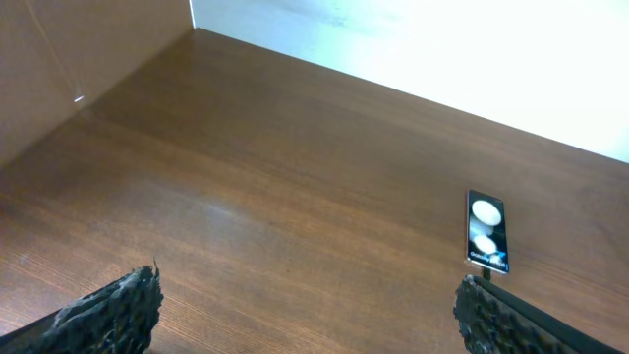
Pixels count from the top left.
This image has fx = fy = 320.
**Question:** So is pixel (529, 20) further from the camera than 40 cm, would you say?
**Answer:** Yes

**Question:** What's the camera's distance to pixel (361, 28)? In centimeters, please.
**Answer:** 76 cm

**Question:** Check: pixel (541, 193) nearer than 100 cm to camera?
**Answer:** Yes

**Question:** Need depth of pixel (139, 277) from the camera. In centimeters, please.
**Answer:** 9 cm

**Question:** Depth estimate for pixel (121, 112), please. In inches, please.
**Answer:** 25 in

